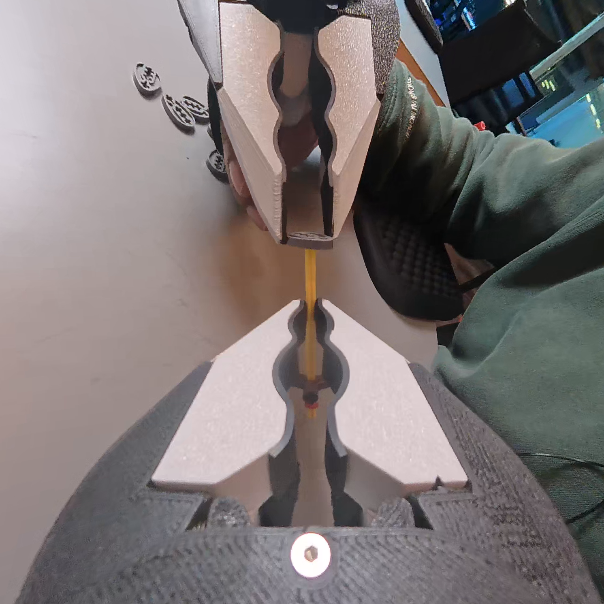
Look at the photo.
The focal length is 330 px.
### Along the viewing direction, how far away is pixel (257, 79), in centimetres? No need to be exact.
14 cm

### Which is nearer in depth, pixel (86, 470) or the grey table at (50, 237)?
pixel (86, 470)

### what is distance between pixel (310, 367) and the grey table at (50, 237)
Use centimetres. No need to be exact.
12 cm

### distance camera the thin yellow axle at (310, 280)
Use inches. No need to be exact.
6 in

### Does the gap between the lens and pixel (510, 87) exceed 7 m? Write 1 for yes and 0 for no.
0

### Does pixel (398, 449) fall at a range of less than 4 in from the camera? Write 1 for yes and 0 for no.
1

